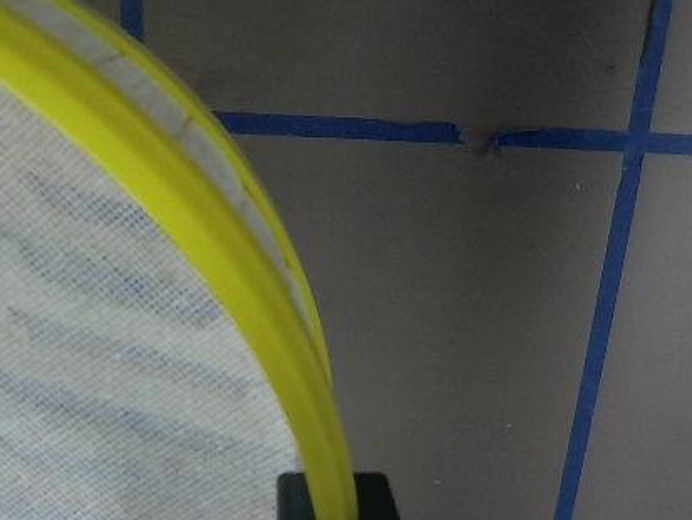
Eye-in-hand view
**Question:** What is the depth separation between point 87,212 and point 676,319, the farther of the two?
**Answer:** 26.1 centimeters

**Question:** What's the range from the camera to point 642,247?
**Answer:** 39.4 centimeters

**Question:** Which is closer: point 89,222, point 290,64?
**Answer:** point 89,222

**Question:** Which has the larger depth value, point 599,29 or point 211,499?
**Answer:** point 599,29

**Question:** Between point 89,222 and point 211,499, what's the distance?
**Answer:** 6.6 centimeters

